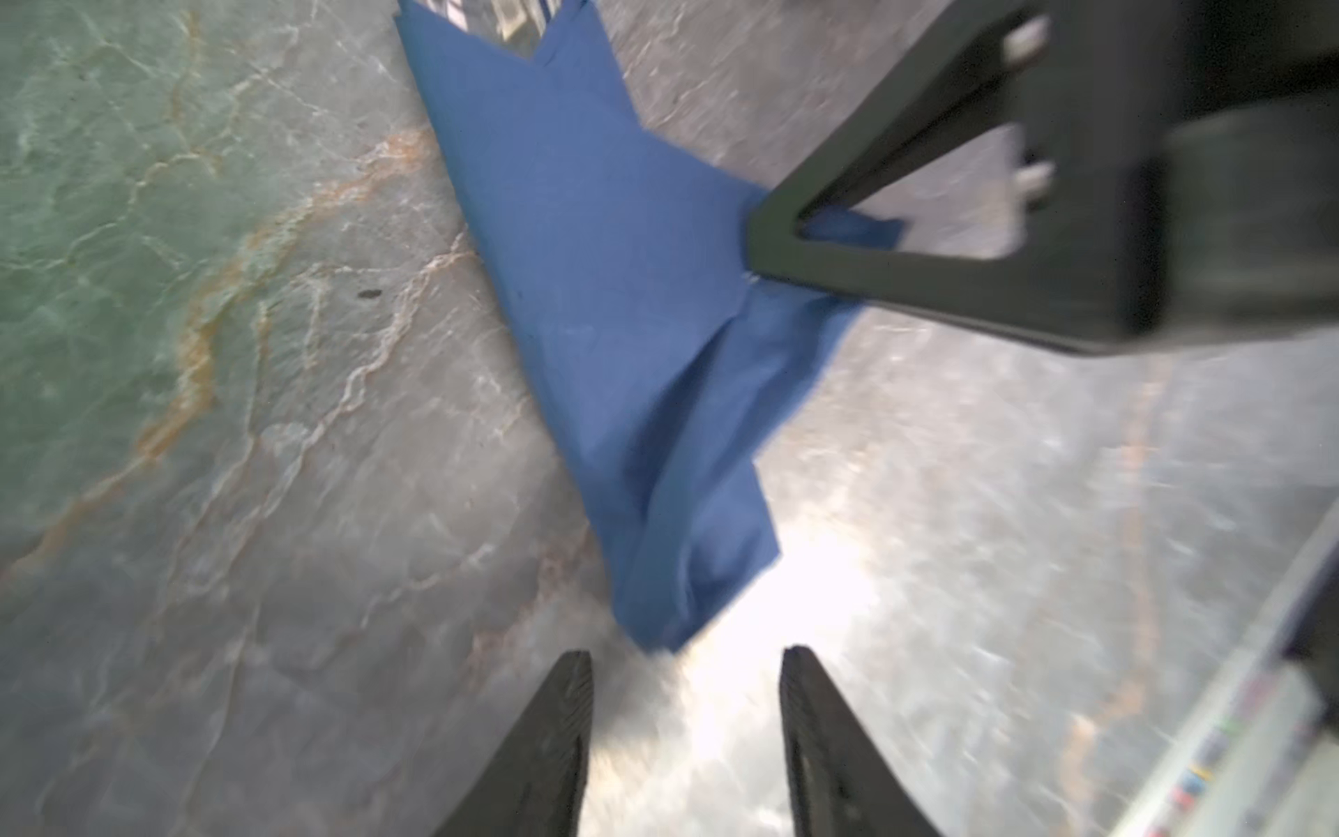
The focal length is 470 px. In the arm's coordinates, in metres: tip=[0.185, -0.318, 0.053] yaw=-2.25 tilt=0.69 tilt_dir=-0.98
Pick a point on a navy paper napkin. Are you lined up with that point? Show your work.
Navy paper napkin: pixel (676, 353)
Going straight down, the gripper lands at: (644, 640)
Offset right in the picture: about 0.006 m
Offset up in the picture: about 0.070 m
Picture right, in the arm's axes = (cos(yaw), sin(yaw)) = (cos(-2.25), sin(-2.25)) = (-0.628, -0.778)
Picture up, in the arm's axes = (-sin(yaw), cos(yaw)) = (0.778, -0.628)
Move = offset right * picture right + offset up * picture up = 0.006 * (-0.628, -0.778) + 0.070 * (0.778, -0.628) = (0.051, -0.049) m
New position = tip + move = (0.185, -0.318) + (0.051, -0.049) = (0.236, -0.367) m
Distance to move = sqrt(0.051^2 + (-0.049)^2) = 0.071 m
Lined up (within 0.02 m)? 0.071 >= 0.02, so no
